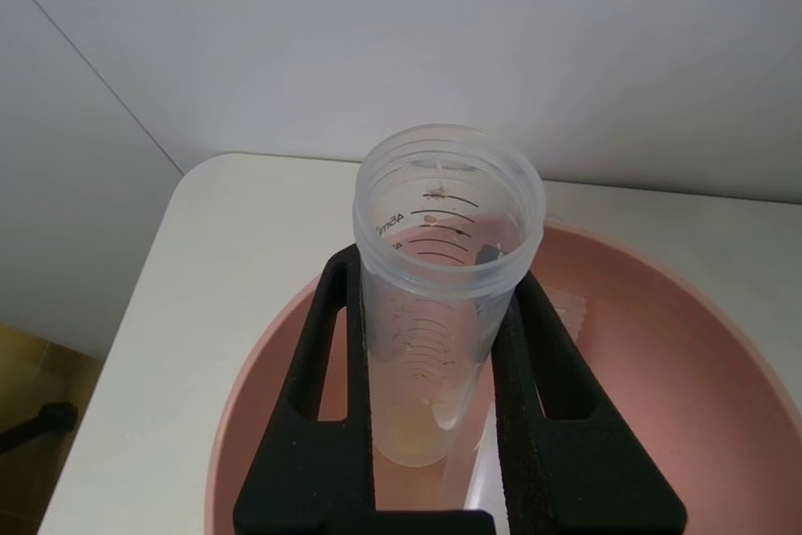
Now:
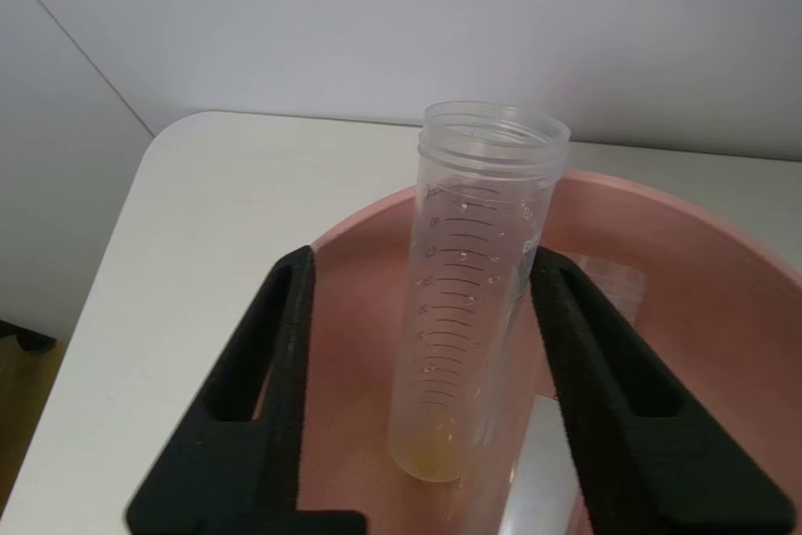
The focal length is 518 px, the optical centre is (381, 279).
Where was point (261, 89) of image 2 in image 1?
[280, 136]
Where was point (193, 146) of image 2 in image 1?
[218, 186]
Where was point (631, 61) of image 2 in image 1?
[615, 116]
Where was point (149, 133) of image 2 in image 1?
[178, 171]
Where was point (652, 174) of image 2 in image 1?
[641, 214]
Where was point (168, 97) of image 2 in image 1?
[196, 142]
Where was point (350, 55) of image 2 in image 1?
[360, 108]
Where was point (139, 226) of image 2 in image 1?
[168, 259]
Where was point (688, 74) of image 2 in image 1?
[668, 127]
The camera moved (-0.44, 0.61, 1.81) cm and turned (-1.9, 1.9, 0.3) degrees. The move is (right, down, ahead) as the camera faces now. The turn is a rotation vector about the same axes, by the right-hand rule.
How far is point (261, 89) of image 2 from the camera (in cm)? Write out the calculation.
In image 1: (280, 136)
Lens distortion: small
Corrected for the turn = (280, 136) rotated by (1.9, -1.9, -0.3) degrees = (260, 117)
Shift in y = 117 - 89 = 28 px
Pixels from centre = 117 - 279 = -162 px
Depth = (focal length × move down - pixels from centre × move ahead) / shift = (518 × 0.61 - (-162) × 1.81) / 28 = (315.98 - (-293.22)) / 28 = 609.2 / 28 = 21.8 cm
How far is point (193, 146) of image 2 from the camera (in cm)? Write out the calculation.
In image 1: (218, 186)
Lens distortion: small
Corrected for the turn = (218, 186) rotated by (1.9, -1.9, -0.3) degrees = (197, 168)
Shift in y = 168 - 146 = 22 px
Pixels from centre = 168 - 279 = -111 px
Depth = (focal length × move down - pixels from centre × move ahead) / shift = (518 × 0.61 - (-111) × 1.81) / 22 = (315.98 - (-200.91)) / 22 = 516.89 / 22 = 23.5 cm
